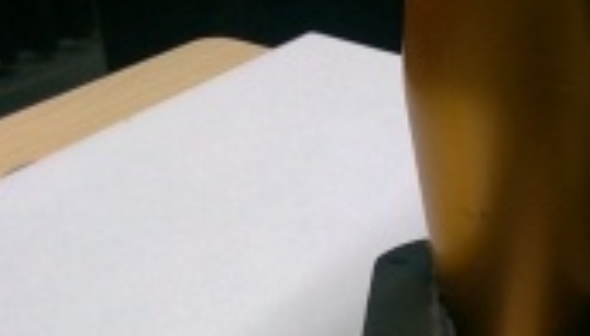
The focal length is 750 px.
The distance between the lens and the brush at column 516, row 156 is 7.0 centimeters.
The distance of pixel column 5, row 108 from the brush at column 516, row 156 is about 219.6 centimeters.
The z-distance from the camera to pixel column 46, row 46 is 242.3 centimeters.
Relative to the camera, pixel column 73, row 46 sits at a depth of 251.1 centimeters.
